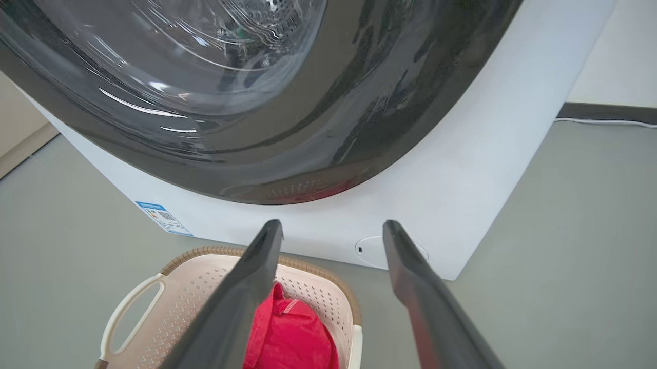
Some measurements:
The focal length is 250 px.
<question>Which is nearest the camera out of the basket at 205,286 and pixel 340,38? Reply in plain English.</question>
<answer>Pixel 340,38 is the nearer one.</answer>
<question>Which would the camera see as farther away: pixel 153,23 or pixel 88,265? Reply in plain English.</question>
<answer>Pixel 88,265 is deeper.</answer>
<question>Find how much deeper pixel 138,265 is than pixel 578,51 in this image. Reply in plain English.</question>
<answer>That's about 46.7 centimetres.</answer>
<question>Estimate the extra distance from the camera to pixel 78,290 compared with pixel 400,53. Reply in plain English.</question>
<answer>It's 44.4 centimetres farther away.</answer>
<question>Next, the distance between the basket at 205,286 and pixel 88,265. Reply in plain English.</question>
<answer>Just about 51.7 centimetres.</answer>
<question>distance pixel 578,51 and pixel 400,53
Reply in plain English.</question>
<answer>Roughly 13.0 centimetres in a straight line.</answer>
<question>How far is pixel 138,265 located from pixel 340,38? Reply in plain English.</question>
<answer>approx 72.8 centimetres</answer>
